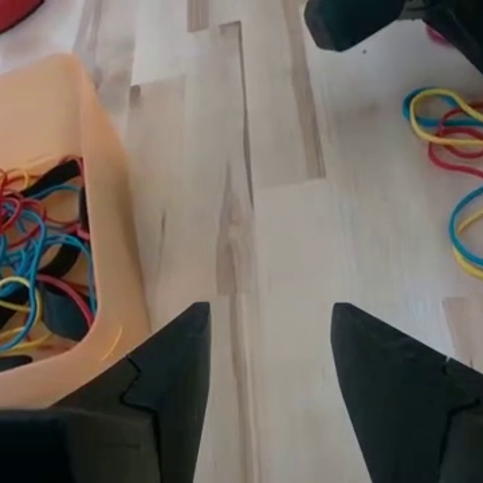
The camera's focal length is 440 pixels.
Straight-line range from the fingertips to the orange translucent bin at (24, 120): 10 inches.
